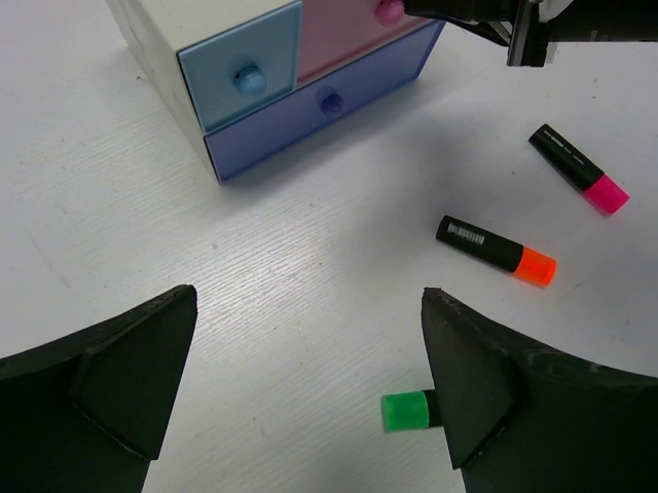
**Question:** Work out how far the gripper fingertips are from the light blue drawer @ (239,71). No need to be exact. Answer in a sentence.
**Answer:** Distance is 0.16 meters.

**Question:** How far across, left or right, is the green cap @ (405,411) from the jaws? No need to be exact. Answer in a sentence.
**Answer:** It comes to 0.07 meters right.

**Question:** Left or right of the claw is the pink-red highlighter @ (568,159)? Answer in a sentence.
**Answer:** That's right.

**Question:** Given the gripper's current pointing direction, how far ahead of the fingertips is the pink-red highlighter @ (568,159)? No need to be exact. Tell me briefly.
**Answer:** About 0.23 meters, forward only.

**Question:** At what distance from the camera does the green cap @ (405,411) appear? No need to be exact. Answer in a sentence.
**Answer:** The green cap @ (405,411) sits about 0.30 meters away.

